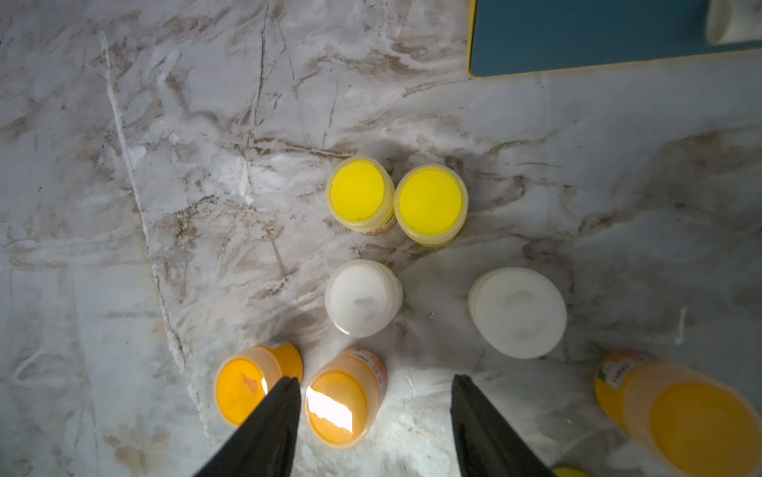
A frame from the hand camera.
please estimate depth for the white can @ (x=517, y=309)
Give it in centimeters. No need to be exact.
11 centimeters.

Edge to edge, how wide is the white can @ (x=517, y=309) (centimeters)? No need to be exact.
3 centimeters.

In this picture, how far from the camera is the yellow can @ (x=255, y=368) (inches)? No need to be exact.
5 inches.

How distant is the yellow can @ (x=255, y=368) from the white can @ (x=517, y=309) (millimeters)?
124 millimeters.

